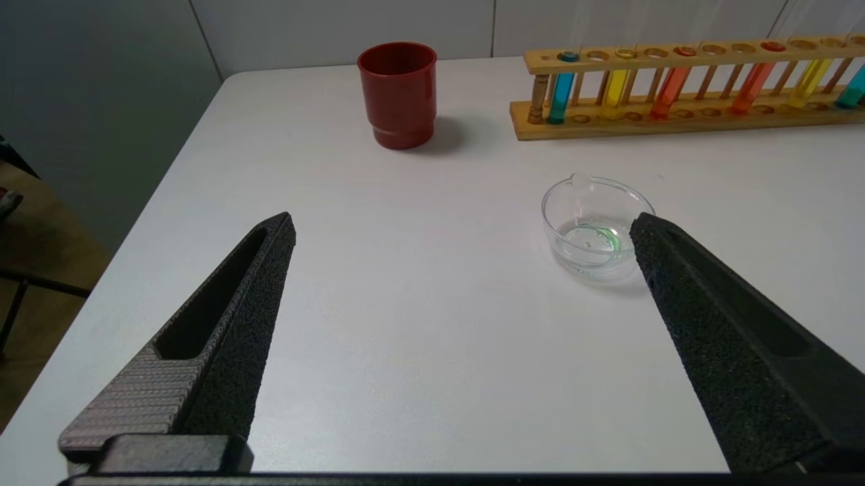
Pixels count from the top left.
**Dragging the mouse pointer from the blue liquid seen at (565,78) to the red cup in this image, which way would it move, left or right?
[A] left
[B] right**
A

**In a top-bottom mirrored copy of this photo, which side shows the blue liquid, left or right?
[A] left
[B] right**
B

